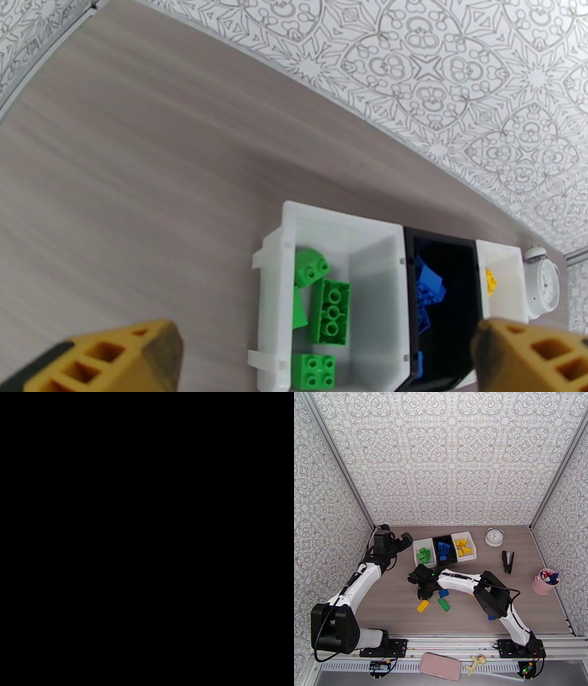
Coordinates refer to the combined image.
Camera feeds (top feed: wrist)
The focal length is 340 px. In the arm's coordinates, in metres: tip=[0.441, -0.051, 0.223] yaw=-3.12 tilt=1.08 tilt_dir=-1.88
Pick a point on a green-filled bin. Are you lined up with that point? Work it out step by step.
Green-filled bin: at (277, 285)
Spot straight below the gripper: (197, 341)
Gap right in the image: about 0.042 m
Gap up in the image: about 0.047 m
Image right, in the arm's axes = (cos(yaw), sin(yaw)) = (cos(-3.12), sin(-3.12)) = (-1.000, -0.022)
Image up, in the arm's axes = (-sin(yaw), cos(yaw)) = (0.022, -1.000)
Move = gap right * image right + gap up * image up = 0.042 * (-1.000, -0.022) + 0.047 * (0.022, -1.000) = (-0.041, -0.048) m
Goal = tip + move = (0.441, -0.051) + (-0.041, -0.048) = (0.400, -0.099) m
Distance to move = sqrt((-0.041)^2 + (-0.048)^2) = 0.063 m
Lined up (within 0.02 m)? 0.063 >= 0.02, so no
